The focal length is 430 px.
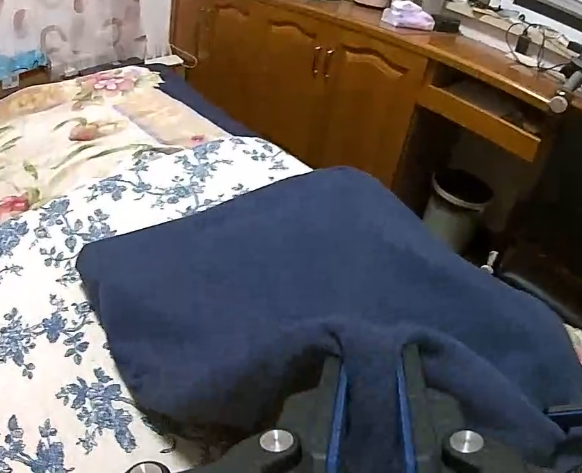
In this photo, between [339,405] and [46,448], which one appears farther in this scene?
[46,448]

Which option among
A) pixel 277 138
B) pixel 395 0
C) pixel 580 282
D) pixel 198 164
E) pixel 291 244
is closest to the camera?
pixel 291 244

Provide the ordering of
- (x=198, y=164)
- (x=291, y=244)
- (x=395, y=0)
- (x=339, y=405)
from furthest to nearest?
(x=395, y=0) > (x=198, y=164) > (x=291, y=244) > (x=339, y=405)

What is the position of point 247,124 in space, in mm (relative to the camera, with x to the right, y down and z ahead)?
(-196, -472, 1790)

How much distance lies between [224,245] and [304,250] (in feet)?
0.18

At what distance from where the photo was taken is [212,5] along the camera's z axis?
5.472ft

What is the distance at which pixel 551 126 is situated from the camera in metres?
0.63

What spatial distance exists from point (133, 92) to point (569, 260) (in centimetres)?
122.5

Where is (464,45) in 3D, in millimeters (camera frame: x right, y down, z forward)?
(527, -623, 1199)

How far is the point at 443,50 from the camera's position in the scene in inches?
42.31

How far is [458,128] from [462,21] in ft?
1.32

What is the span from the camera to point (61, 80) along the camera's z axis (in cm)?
162.3

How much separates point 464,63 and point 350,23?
0.40 m

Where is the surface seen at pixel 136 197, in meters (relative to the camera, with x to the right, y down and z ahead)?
(-0.137, -0.034, 0.361)

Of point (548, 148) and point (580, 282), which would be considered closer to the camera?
point (548, 148)

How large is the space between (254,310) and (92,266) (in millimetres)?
118

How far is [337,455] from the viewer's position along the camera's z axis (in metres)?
0.07

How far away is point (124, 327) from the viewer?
23.6cm

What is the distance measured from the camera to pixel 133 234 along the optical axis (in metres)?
0.29

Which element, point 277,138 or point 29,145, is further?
point 277,138

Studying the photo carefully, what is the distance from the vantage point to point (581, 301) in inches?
28.96

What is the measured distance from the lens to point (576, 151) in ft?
2.02

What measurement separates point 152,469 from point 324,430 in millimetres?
36
